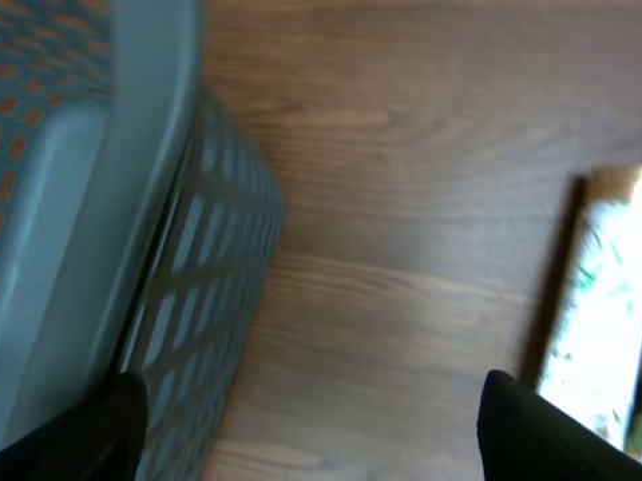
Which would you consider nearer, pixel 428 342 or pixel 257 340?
pixel 428 342

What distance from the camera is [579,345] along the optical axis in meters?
0.285

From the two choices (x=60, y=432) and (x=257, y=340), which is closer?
(x=60, y=432)

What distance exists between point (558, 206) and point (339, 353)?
7.95 inches

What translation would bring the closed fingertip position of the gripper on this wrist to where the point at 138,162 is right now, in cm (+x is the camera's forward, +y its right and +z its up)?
(0.3, -3.7, 5.2)

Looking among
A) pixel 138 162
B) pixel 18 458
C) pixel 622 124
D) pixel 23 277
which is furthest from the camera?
pixel 23 277

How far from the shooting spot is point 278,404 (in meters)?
0.364

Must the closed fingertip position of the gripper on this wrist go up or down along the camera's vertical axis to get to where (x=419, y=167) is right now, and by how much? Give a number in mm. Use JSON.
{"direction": "up", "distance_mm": 91}

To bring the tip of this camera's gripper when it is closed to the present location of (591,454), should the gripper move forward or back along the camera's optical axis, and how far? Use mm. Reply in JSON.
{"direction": "back", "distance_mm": 32}

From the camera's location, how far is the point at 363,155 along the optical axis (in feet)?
1.161

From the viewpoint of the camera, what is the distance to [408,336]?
0.346 meters

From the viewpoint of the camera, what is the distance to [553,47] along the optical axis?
33.1 cm

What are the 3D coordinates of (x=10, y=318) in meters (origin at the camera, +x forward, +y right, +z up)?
(0.345, -0.257, -0.065)

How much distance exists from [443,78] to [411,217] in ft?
0.367

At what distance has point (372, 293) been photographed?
351 millimetres

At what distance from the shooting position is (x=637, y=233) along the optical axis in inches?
10.93

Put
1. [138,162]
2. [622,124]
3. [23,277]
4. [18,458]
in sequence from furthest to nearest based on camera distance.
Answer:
[23,277]
[622,124]
[138,162]
[18,458]

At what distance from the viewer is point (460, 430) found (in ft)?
1.111

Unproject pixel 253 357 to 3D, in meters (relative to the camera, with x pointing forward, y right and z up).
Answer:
(0.368, -0.058, -0.100)

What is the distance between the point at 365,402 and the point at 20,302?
0.971 feet

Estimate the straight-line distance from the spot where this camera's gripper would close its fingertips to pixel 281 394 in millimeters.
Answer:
287

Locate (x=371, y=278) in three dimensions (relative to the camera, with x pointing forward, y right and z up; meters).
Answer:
(0.352, 0.040, -0.031)

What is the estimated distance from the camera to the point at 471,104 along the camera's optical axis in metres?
0.340

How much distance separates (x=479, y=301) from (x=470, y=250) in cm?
4.0

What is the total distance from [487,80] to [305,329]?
0.243 m

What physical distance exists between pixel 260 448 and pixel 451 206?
0.839 ft

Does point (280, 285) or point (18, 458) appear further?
point (280, 285)
